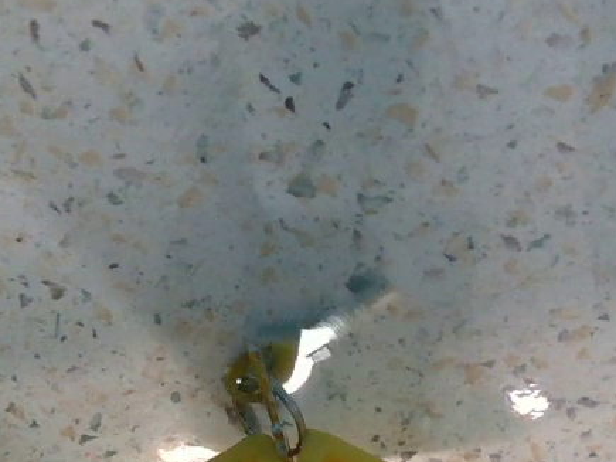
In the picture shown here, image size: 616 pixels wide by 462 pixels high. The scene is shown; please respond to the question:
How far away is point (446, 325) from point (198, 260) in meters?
0.040

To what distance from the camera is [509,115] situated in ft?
0.261

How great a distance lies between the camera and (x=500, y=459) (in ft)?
0.311

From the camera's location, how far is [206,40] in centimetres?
7.7

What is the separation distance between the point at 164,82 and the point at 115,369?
0.047 m

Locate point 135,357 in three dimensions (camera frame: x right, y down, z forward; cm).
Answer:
(-2.9, 2.1, 9.0)

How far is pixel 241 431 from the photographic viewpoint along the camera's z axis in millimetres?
94

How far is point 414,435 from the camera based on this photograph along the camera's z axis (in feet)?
0.307

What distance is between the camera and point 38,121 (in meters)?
0.080

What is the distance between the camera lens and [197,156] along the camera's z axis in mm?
81

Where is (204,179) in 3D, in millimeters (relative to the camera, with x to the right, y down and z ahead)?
(-15, -8, 82)

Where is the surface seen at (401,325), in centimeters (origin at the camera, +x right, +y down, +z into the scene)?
(1.5, 1.5, 8.8)

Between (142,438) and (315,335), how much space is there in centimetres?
3.7

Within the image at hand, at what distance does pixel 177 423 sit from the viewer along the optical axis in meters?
0.093

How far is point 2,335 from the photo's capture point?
89 millimetres

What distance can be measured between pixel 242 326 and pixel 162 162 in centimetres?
2.9

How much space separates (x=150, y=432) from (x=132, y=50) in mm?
63
